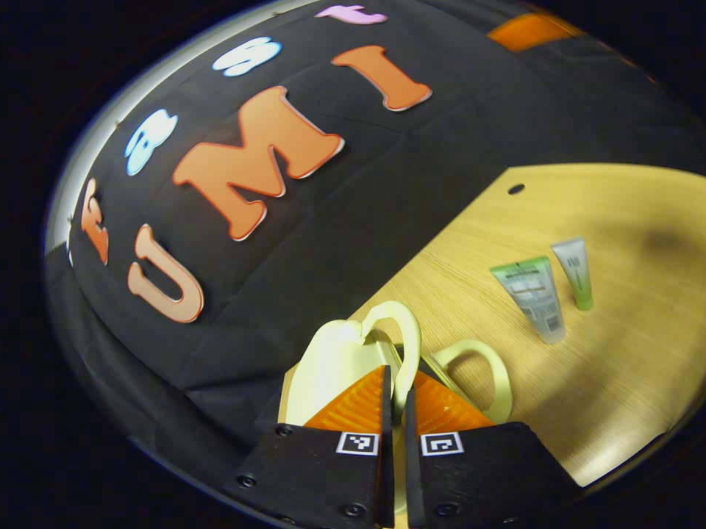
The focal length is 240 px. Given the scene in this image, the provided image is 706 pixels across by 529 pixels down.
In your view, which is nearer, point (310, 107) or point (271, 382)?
point (310, 107)

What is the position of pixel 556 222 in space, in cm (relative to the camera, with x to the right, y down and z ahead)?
(45.8, -11.8, 38.3)

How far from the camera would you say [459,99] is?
1.541 ft

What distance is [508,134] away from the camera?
1.665 ft

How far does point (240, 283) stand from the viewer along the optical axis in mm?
554

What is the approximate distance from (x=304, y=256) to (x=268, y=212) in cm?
14.6

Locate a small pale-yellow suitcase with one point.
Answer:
[334, 361]

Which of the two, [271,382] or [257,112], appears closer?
[257,112]

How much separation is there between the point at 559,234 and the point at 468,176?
12.13 inches

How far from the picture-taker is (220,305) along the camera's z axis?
56.8 centimetres

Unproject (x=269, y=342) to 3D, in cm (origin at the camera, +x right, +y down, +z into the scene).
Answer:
(-25.2, 25.0, 62.6)

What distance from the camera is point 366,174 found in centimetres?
53.0

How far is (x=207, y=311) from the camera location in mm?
572

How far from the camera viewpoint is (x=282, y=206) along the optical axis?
0.524 meters

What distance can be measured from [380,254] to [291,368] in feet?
1.619

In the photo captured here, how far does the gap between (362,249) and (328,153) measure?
0.900 ft

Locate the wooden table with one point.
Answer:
(632, 368)

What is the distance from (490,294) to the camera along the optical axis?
0.418 metres

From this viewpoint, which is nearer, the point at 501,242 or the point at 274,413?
the point at 501,242
